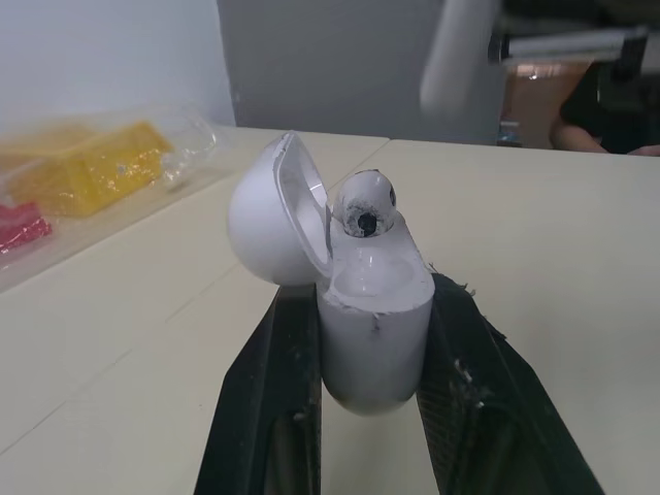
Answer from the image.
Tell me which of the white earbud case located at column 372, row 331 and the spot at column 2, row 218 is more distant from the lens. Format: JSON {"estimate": "spot at column 2, row 218"}
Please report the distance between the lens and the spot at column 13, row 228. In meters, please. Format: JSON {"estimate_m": 0.397}
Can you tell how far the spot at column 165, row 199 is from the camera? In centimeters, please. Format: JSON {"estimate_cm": 47.9}
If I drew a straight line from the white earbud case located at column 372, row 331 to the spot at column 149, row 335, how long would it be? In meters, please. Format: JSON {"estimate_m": 0.242}
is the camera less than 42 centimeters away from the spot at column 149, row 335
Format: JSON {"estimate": true}
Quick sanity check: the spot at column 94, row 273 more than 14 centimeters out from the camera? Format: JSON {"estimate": true}
